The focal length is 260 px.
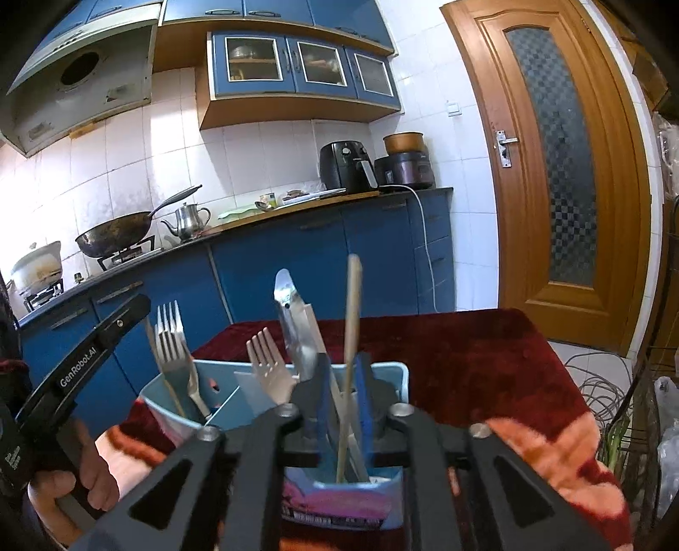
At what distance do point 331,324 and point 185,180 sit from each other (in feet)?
3.313

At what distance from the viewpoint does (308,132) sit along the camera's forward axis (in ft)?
4.068

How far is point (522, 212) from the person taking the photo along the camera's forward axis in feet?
3.066

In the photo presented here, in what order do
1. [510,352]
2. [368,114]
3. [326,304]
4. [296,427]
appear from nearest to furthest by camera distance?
[296,427], [510,352], [326,304], [368,114]

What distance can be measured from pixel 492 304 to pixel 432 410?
135.1cm

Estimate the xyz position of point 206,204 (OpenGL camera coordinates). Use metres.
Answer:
(-0.604, 0.406, -1.020)

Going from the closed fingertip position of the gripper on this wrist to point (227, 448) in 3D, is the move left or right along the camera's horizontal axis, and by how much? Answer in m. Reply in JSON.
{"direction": "left", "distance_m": 0.034}

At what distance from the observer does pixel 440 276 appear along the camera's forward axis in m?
1.343

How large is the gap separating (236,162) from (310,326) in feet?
3.972

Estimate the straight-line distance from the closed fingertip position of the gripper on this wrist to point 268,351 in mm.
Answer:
44

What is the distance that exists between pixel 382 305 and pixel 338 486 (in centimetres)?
100.1

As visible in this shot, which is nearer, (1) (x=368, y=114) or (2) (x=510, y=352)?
(2) (x=510, y=352)

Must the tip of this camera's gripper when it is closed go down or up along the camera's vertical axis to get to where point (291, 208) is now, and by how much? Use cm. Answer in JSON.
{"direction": "up", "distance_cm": 28.7}

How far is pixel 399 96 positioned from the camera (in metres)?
1.207

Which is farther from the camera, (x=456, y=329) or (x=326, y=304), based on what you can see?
(x=326, y=304)

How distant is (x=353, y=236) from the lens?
929 millimetres

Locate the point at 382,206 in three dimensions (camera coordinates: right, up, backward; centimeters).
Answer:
(17.2, 35.3, -99.3)

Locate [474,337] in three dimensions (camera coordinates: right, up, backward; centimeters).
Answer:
(18.1, -5.8, -31.4)

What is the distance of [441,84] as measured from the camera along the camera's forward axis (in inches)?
38.79

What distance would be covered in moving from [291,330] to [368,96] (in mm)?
1417

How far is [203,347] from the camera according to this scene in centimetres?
42.6

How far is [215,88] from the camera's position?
2.184ft

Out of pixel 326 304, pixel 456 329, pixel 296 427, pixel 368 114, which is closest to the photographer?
pixel 296 427

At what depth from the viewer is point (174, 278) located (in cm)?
58.5

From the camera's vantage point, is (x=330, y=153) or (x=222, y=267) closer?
(x=222, y=267)

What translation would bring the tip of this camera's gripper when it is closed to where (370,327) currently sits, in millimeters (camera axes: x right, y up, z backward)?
(46, -15, -271)

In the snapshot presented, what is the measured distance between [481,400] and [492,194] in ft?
4.081
